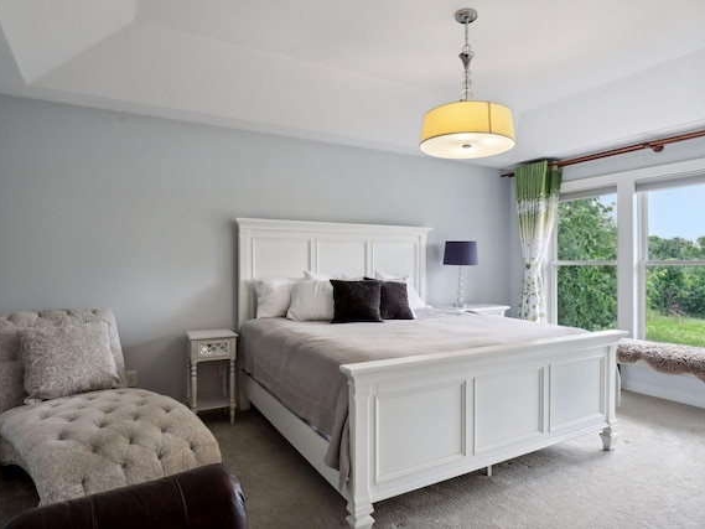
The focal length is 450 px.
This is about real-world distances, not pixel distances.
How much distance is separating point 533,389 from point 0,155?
3639mm

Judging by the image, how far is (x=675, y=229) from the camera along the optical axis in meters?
3.89

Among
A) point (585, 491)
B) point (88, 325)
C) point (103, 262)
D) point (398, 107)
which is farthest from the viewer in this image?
point (398, 107)

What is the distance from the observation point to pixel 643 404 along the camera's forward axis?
3.69 meters

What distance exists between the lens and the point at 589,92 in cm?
377

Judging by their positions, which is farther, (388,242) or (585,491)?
(388,242)

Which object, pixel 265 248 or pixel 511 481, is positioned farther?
pixel 265 248

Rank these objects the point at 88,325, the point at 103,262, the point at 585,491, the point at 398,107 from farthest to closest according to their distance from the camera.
the point at 398,107 > the point at 103,262 > the point at 88,325 > the point at 585,491

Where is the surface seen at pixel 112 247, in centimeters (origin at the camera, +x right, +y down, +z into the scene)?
(-174, -13, 335)

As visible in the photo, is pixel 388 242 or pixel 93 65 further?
pixel 388 242

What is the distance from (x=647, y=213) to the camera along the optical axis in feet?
13.4

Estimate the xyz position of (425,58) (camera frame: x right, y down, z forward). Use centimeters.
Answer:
(53, -149, 325)

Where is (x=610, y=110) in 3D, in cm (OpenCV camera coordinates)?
(217, -129, 372)

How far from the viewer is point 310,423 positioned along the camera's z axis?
231 cm

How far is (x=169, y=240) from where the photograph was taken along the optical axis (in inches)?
139

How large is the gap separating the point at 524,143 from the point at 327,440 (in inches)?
145

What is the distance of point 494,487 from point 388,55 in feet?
9.31

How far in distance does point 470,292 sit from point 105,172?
3693mm

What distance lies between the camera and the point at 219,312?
372cm

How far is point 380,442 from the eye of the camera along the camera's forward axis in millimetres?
1985

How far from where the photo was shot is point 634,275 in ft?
13.5

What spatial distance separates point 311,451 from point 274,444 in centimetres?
77

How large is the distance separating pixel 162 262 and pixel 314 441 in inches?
78.3
